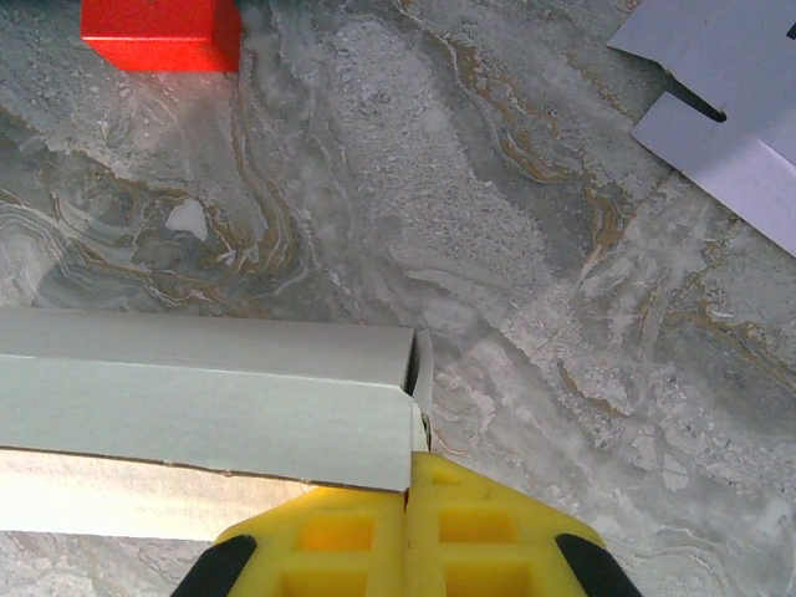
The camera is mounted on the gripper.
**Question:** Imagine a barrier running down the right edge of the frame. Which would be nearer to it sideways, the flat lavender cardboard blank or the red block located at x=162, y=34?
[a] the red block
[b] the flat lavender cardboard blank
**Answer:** [b] the flat lavender cardboard blank

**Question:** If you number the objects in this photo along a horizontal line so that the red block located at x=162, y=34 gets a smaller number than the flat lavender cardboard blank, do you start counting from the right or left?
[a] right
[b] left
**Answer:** [b] left

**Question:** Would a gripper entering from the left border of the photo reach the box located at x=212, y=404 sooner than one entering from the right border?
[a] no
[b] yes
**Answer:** [b] yes

